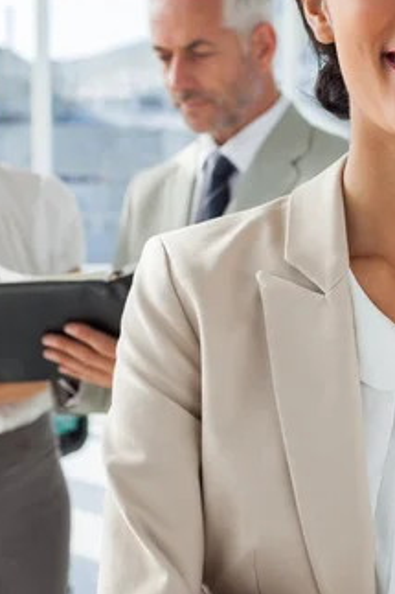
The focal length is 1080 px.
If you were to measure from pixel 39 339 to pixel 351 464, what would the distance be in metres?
1.09

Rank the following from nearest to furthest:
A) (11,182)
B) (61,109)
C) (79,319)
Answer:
1. (79,319)
2. (11,182)
3. (61,109)

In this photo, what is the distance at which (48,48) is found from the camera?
291 inches

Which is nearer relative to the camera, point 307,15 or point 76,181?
point 307,15

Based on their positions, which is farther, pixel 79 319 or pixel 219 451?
pixel 79 319

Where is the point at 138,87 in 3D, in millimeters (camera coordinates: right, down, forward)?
(-417, -1487, 7710)

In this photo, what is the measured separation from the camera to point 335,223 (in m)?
1.06

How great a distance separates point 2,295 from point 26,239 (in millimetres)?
607

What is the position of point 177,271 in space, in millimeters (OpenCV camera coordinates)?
(-20, -25, 1065)

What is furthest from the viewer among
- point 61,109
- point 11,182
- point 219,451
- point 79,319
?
point 61,109

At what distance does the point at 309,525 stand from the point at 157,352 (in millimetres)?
219

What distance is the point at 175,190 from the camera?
228 cm

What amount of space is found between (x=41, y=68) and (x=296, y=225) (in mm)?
6594

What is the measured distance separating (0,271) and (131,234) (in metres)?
0.31

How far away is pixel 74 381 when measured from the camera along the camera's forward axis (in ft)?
6.88

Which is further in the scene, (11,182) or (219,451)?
(11,182)

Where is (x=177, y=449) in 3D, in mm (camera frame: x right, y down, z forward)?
(-19, 145, 1027)

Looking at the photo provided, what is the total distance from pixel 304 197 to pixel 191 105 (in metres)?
1.20

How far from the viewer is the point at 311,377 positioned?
1.01m

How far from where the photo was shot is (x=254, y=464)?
1.01 metres

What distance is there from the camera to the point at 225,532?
103cm

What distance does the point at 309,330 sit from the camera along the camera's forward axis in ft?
3.37

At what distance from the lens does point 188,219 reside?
2.24 m
